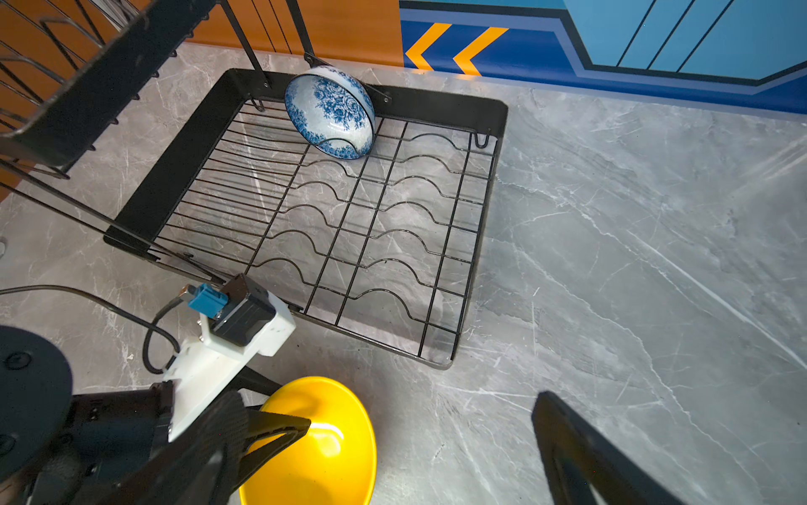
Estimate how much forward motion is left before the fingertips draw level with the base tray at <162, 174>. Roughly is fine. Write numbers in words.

thirty-one centimetres

